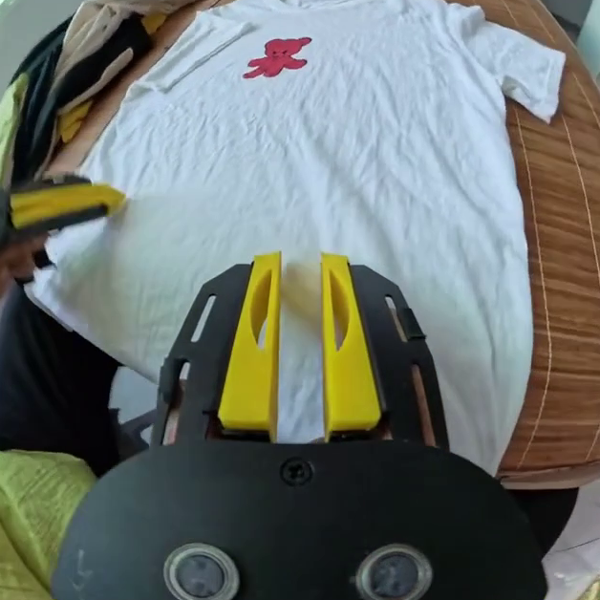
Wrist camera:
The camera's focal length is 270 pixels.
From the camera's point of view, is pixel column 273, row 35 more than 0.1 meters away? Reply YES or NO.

YES.

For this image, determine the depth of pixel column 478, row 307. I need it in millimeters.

142 millimeters.

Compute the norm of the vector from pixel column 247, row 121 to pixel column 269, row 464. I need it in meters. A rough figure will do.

0.30 meters.

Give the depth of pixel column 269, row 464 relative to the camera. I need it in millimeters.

50 millimeters.

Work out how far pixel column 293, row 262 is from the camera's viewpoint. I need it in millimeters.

178 millimeters.

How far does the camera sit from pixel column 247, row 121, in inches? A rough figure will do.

9 inches.

